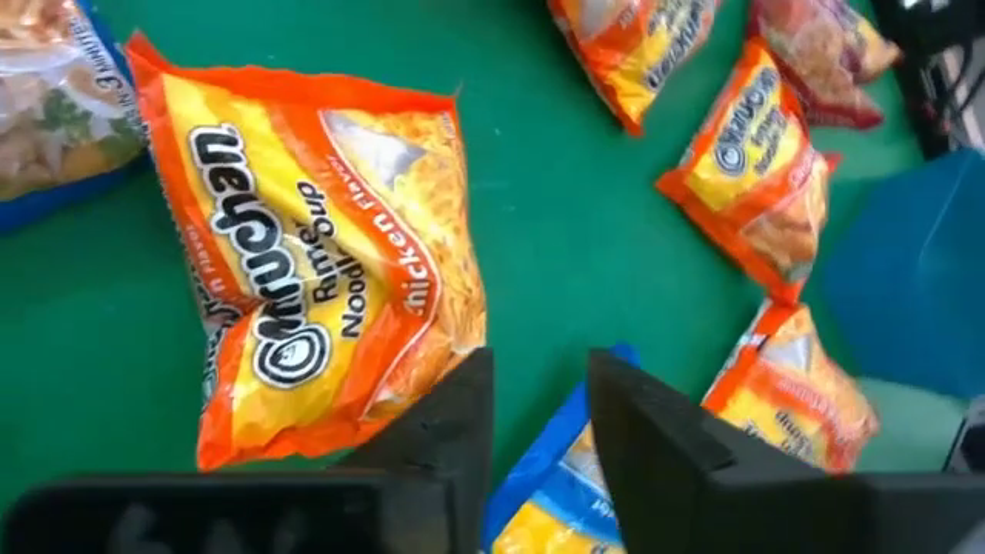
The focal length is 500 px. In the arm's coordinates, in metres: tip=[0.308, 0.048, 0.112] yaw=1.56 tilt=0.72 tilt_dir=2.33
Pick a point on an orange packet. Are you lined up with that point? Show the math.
Orange packet: pixel (323, 293)
Spot straight below the gripper: (413, 360)
Error right in the picture ≈ -0.032 m
Error up in the picture ≈ 0.022 m
Picture right, in the arm's axes = (cos(yaw), sin(yaw)) = (cos(1.56), sin(1.56)) = (0.011, 1.000)
Picture up, in the arm's axes = (-sin(yaw), cos(yaw)) = (-1.000, 0.011)
Move = error right × picture right + error up × picture up = -0.032 × (0.011, 1.000) + 0.022 × (-1.000, 0.011) = (-0.022, -0.032) m
Goal = tip + move = (0.308, 0.048) + (-0.022, -0.032) = (0.286, 0.016) m
Length of the move = √((-0.022)² + (-0.032)²) = 0.039 m
Lined up (within 0.02 m)? 0.039 ≥ 0.02, so no
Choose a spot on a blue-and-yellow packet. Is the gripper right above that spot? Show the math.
Blue-and-yellow packet: pixel (554, 493)
Spot straight below the gripper: (413, 360)
Error right in the picture ≈ 0.066 m
Error up in the picture ≈ -0.055 m
Picture right, in the arm's axes = (cos(yaw), sin(yaw)) = (cos(1.56), sin(1.56)) = (0.011, 1.000)
Picture up, in the arm's axes = (-sin(yaw), cos(yaw)) = (-1.000, 0.011)
Move = error right × picture right + error up × picture up = 0.066 × (0.011, 1.000) + (-0.055) × (-1.000, 0.011) = (0.056, 0.065) m
Goal = tip + move = (0.308, 0.048) + (0.056, 0.065) = (0.364, 0.113) m
Length of the move = √(0.056² + 0.065²) = 0.086 m
Lined up (within 0.02 m)? 0.086 ≥ 0.02, so no
